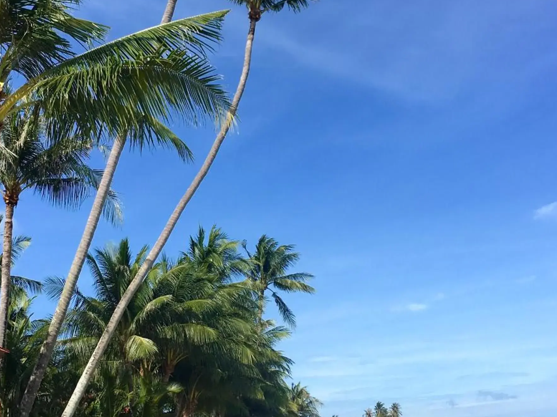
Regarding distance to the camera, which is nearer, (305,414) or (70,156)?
(70,156)

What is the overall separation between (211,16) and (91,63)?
1.83 metres

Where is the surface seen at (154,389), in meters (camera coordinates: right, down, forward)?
(-3.90, 5.67, 21.14)

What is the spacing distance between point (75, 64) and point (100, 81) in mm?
584

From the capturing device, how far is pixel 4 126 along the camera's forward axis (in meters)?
14.9

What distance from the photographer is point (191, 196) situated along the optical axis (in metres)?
18.6

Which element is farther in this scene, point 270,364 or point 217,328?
point 270,364

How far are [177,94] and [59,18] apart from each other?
2.45 metres

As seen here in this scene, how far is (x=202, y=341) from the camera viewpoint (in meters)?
23.3

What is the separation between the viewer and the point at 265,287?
42.6m

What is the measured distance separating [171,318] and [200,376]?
4.72 metres

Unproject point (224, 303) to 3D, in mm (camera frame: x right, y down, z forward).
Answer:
(-2025, 3514, 25020)

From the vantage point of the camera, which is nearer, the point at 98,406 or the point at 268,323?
the point at 98,406

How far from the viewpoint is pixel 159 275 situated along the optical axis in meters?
23.9

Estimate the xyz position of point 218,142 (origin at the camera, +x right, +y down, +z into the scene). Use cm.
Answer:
(-173, -189, 1930)

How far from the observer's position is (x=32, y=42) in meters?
10.0

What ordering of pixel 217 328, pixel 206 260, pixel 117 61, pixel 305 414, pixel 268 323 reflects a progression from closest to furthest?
pixel 117 61
pixel 217 328
pixel 206 260
pixel 268 323
pixel 305 414

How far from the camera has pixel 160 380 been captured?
2379 cm

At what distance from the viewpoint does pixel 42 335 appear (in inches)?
884

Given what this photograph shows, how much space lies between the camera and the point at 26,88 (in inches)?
371

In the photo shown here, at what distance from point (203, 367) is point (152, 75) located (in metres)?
18.9

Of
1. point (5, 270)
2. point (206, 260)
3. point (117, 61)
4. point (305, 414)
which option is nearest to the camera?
point (117, 61)

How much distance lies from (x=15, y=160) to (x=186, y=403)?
1408 centimetres
